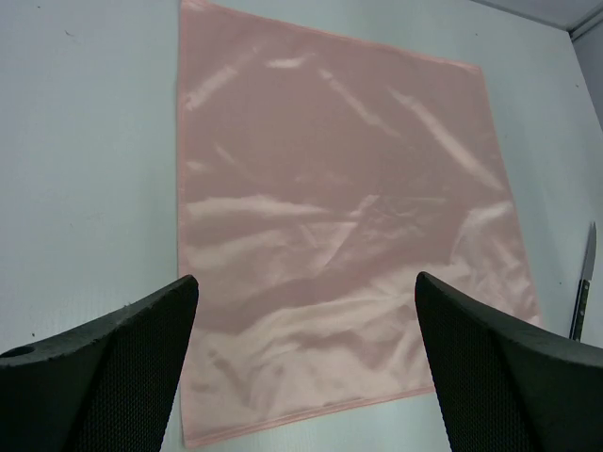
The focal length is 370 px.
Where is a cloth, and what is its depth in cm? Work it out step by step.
Position in the image: (342, 169)
Edges: (353, 39), (360, 405)
Span in the image = √((360 - 353)² + (405 - 39)²) = 366 px
True span ≈ 47.8 cm
Depth = focal length · true span / span in the image = 370 · 47.8 / 366 = 48.3 cm
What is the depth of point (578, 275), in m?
0.579
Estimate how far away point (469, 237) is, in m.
0.511
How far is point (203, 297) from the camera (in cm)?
36.0
